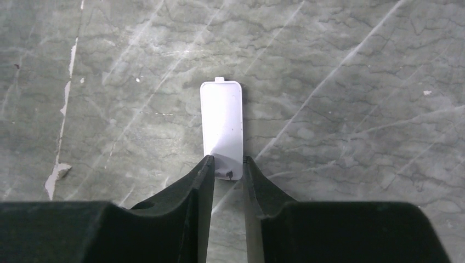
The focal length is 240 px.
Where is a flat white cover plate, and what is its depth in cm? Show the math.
Pixel: (221, 120)
Edges: (220, 76), (223, 179)
Size in pixels = sqrt((223 - 220)**2 + (179 - 76)**2) = 103 px
True size ~ 6.4 cm
Distance = focal length * true size / size in pixels = 240 * 6.4 / 103 = 14.9 cm
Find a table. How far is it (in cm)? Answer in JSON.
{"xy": [356, 82], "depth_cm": 13.9}
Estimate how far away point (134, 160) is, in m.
0.16
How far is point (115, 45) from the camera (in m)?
0.14
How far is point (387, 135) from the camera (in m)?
0.14
